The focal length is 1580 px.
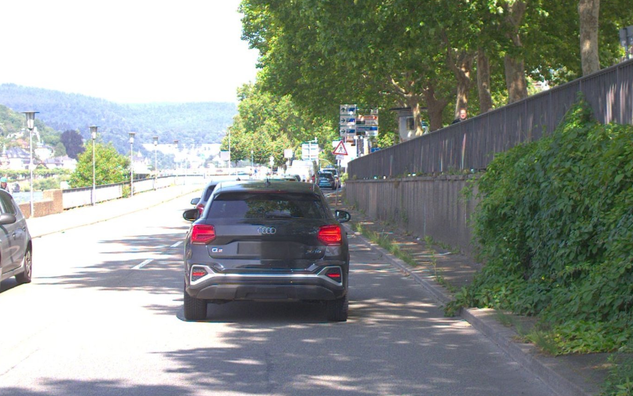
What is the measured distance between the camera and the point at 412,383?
12.3 metres

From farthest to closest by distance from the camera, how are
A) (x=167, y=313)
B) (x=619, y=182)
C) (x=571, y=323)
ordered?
(x=167, y=313) → (x=571, y=323) → (x=619, y=182)

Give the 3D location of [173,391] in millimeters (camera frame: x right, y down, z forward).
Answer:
(-1042, 1397, 11481)

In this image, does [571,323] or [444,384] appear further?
[571,323]

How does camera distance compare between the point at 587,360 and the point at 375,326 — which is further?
the point at 375,326

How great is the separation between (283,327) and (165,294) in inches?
194

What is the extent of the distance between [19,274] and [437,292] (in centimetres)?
571

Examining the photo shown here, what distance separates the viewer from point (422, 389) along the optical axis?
1197 centimetres

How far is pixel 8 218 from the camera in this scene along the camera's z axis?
22.9 metres

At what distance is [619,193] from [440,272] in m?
11.0

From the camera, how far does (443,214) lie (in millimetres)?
34798

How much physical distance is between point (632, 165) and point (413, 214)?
101ft

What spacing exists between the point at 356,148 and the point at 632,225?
65.1m

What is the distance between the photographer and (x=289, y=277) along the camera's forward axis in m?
16.1

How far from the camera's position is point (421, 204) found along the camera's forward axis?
134ft

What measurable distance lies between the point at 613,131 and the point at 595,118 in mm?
2265

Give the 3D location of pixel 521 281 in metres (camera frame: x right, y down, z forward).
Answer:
(2.34, 0.95, 18.01)

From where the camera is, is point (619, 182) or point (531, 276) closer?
point (619, 182)

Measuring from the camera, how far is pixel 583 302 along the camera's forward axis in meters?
14.8

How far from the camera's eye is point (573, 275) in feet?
51.7

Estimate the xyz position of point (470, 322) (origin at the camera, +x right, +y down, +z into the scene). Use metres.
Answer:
(1.68, 1.35, 17.22)

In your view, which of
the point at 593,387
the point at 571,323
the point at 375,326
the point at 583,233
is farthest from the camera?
the point at 375,326

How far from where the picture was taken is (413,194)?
43.7 m
